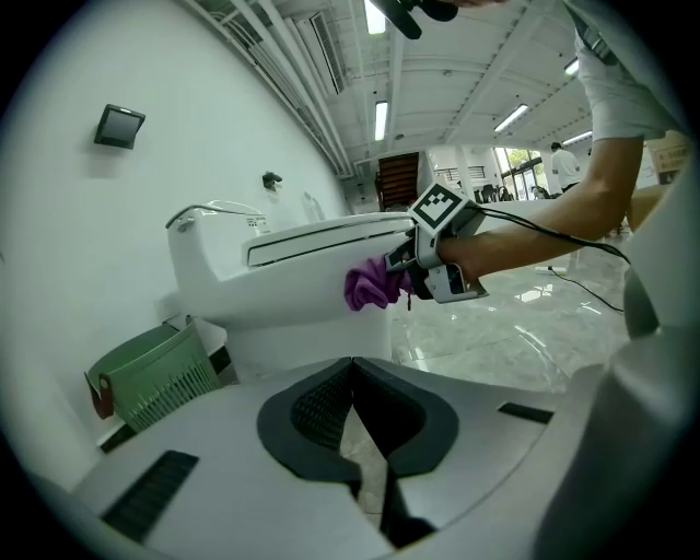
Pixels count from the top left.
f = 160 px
> Is pixel (300, 166) nearer to the camera than pixel (220, 174), or the other way round?
pixel (220, 174)
> Find the depth of pixel (434, 225). (Unit: centimetres) No need to be exact. Digits only.
19
> I want to know how far pixel (458, 343) is from the camera. (Unit: centimetres) No need to be exact. Digits only.
50
> What's the camera's distance to pixel (448, 335)? (Unit: centimetres) No need to be exact. Digits only.
57
> From this vantage point, how far off is pixel (439, 245)? (Unit: centimetres) No need to be exact. Digits only.
20
> Say the depth of pixel (452, 325). (Unit: centimetres) No need to be exact. Digits only.
62
> Tell me how far it is between pixel (220, 174) and pixel (458, 343). (Unit: centimetres) No need to be exact. Digits only.
144
